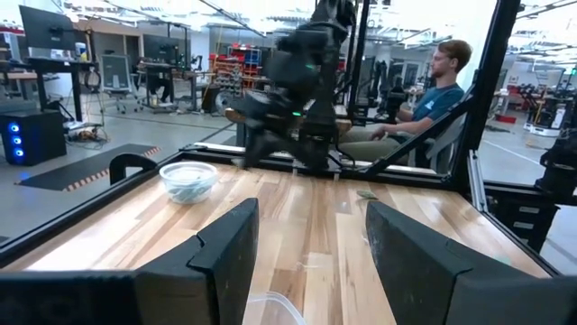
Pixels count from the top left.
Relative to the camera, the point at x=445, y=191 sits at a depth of 749mm.
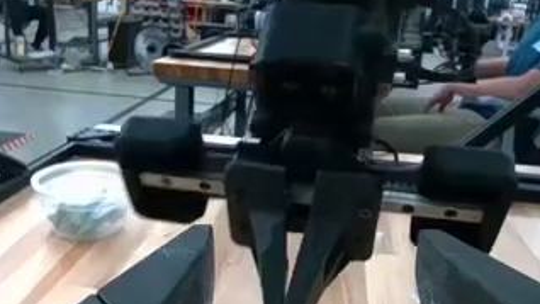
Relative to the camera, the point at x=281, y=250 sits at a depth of 249mm.
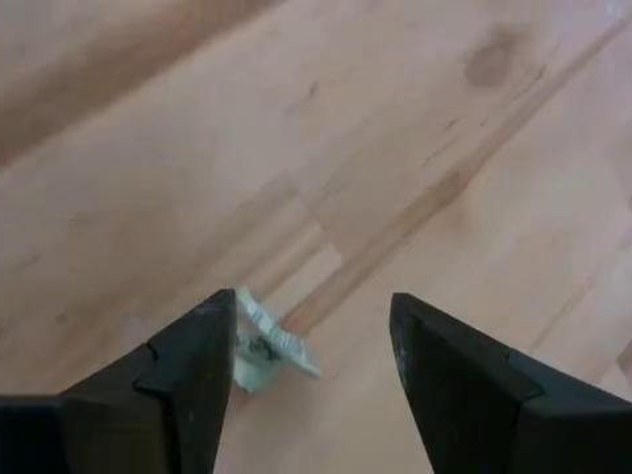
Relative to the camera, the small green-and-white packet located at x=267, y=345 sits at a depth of 146mm.
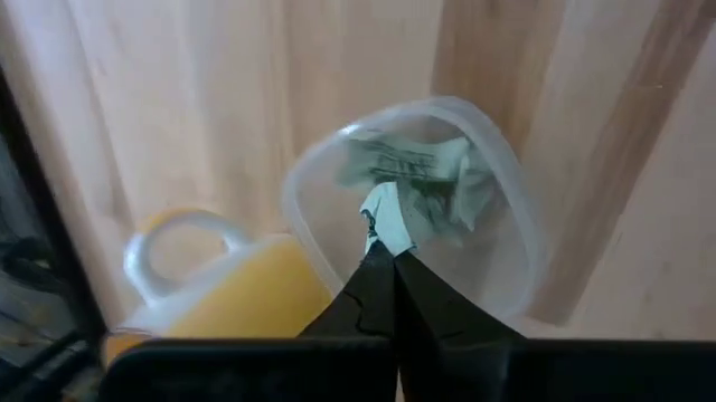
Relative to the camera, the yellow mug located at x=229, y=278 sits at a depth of 175mm.
